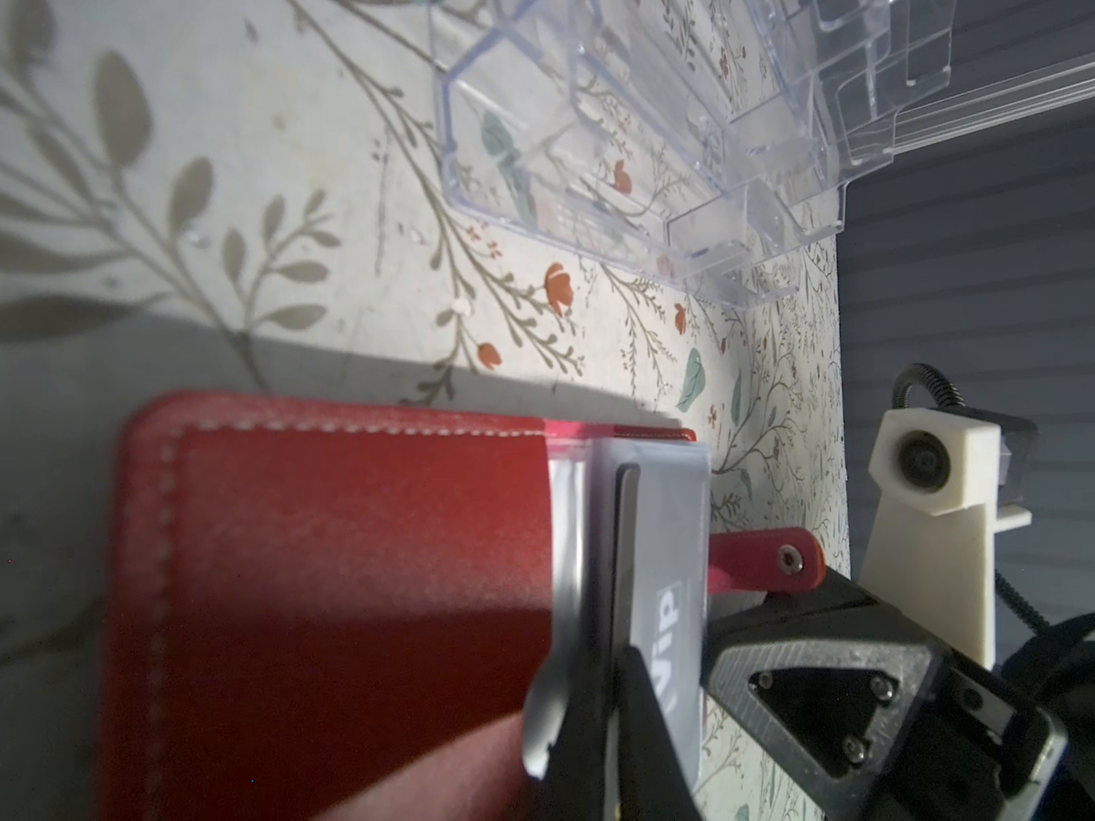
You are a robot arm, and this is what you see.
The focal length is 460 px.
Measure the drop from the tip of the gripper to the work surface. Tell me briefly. The drop is 0.021 metres.
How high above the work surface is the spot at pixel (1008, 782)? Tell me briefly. Its height is 0.096 metres.
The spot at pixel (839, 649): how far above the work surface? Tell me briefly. It's 0.055 metres up.
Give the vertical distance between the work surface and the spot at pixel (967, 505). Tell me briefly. Its height is 0.090 metres.
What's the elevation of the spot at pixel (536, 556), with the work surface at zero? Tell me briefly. Its height is 0.016 metres.
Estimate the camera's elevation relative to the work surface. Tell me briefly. The camera is at 0.073 metres.
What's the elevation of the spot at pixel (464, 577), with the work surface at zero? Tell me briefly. It's 0.015 metres up.
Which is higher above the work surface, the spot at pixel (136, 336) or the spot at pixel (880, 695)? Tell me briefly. It's the spot at pixel (880, 695).
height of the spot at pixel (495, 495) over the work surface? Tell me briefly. It's 0.016 metres up.
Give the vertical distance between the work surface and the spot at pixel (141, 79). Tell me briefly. It's 0.000 metres up.
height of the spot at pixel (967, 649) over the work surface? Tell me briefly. Its height is 0.089 metres.
